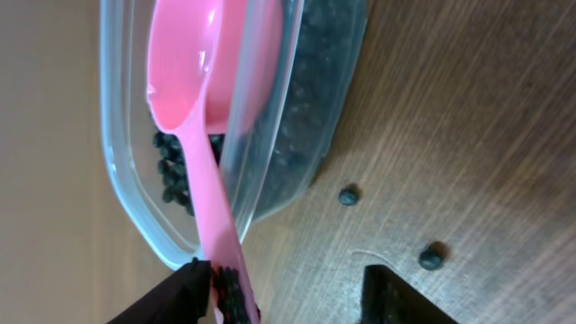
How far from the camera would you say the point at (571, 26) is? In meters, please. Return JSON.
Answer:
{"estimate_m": 0.09}
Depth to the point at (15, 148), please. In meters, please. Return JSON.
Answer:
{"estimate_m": 0.40}
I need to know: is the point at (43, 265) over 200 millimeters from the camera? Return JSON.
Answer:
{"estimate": true}
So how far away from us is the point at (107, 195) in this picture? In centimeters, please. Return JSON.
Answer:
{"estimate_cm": 43}
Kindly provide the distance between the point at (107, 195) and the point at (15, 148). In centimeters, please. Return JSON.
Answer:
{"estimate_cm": 12}
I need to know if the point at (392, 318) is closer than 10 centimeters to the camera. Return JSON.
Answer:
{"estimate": true}
